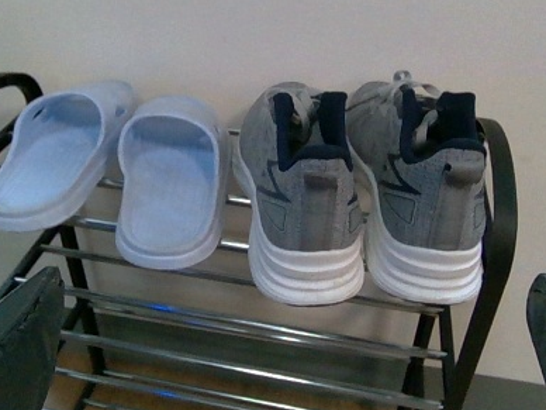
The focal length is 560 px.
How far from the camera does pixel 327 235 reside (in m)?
0.387

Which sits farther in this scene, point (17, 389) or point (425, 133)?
point (425, 133)

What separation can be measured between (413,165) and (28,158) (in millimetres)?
320

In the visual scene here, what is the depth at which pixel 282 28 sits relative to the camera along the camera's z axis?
0.516m

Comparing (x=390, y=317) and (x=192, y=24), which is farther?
(x=390, y=317)

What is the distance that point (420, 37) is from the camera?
1.646 ft

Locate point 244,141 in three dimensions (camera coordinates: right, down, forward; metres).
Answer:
(-0.022, -0.049, 0.429)

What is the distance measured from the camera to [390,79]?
1.728 feet

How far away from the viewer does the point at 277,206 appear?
0.388 meters

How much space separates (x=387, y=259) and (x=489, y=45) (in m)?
0.238

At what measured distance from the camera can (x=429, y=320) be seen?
2.264ft

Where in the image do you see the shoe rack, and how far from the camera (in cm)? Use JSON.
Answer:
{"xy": [491, 265], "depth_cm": 35.7}

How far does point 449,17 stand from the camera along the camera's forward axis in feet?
1.607

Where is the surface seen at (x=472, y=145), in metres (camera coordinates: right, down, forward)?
(0.121, -0.036, 0.344)

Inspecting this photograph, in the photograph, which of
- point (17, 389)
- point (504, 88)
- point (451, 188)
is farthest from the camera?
point (504, 88)

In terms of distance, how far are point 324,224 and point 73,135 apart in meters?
0.249

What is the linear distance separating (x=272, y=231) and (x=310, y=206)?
1.56 inches

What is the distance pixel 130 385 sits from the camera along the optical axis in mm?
871
